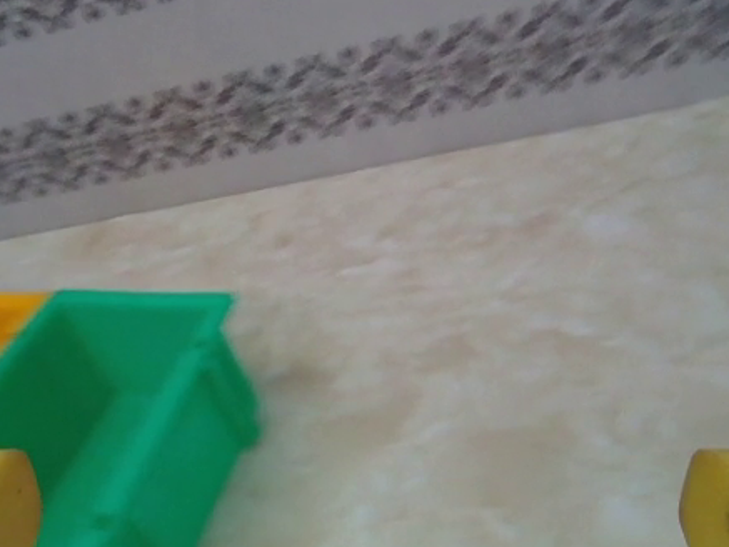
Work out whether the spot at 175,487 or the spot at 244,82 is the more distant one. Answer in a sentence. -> The spot at 244,82 is the farther one.
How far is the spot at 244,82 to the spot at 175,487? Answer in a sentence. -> I'd say 323 mm.
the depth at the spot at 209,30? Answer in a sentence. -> The depth is 479 mm.
